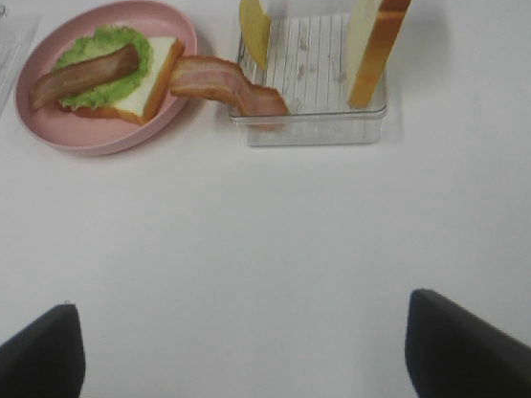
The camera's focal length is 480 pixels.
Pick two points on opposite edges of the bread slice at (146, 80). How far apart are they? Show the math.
Physical size ≈ 11.0 cm
Endpoints: (110, 117), (182, 45)
Apparent size = √((182 - 110)² + (117 - 45)²) = 102 px
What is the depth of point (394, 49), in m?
0.462
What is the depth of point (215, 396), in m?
0.343
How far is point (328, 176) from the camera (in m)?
0.409
